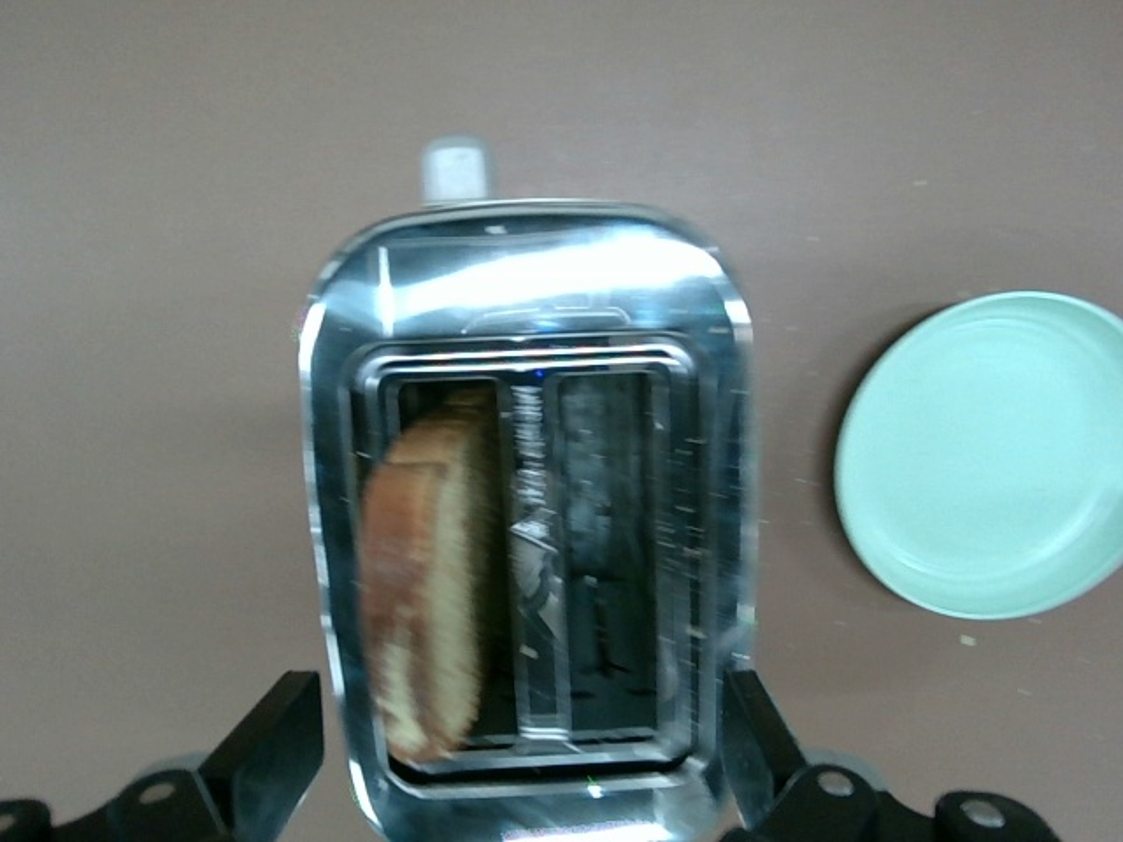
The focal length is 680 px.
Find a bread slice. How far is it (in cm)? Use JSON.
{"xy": [430, 507], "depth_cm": 19.5}
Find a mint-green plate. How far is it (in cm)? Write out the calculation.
Location: (979, 455)
Edges: (979, 299), (979, 618)
Apparent size = 618 - 299 = 319 px
True size: about 19.7 cm
Distance = focal length * true size / apparent size = 680 * 19.7 / 319 = 42.0 cm
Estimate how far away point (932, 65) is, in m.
0.377
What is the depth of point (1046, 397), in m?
0.406
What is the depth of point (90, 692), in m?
0.433
